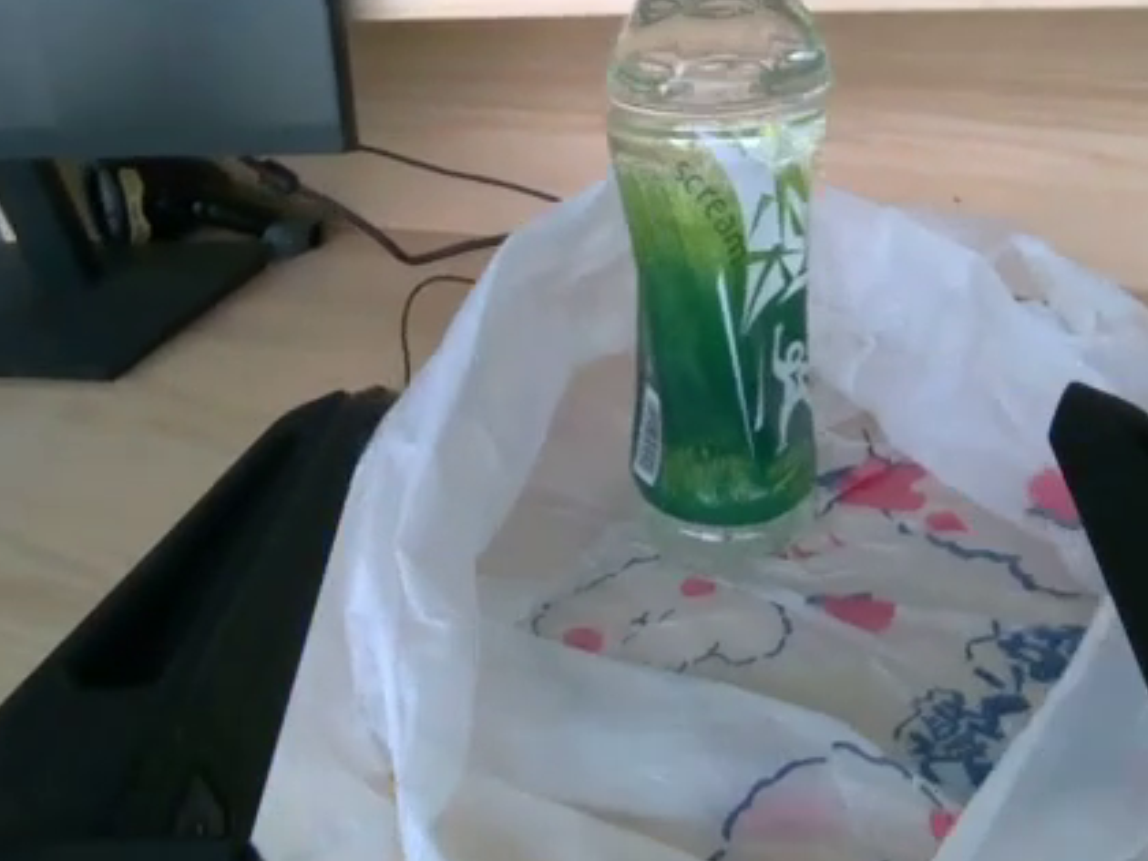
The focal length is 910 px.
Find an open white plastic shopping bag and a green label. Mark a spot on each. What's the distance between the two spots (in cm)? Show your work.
Open white plastic shopping bag: pixel (925, 701), depth ≈ 26.8 cm
Green label: pixel (722, 263), depth ≈ 26.3 cm
Offset in the image plane ≈ 14.2 cm
Depth offset = 26.8 − 26.3 = 0.5 cm
Distance = √(offset in the image plane² + depth offset²) = √(14.2² + 0.5²) = 14.2 cm
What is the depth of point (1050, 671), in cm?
27.7
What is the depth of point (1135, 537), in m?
0.10
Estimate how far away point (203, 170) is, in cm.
63.0
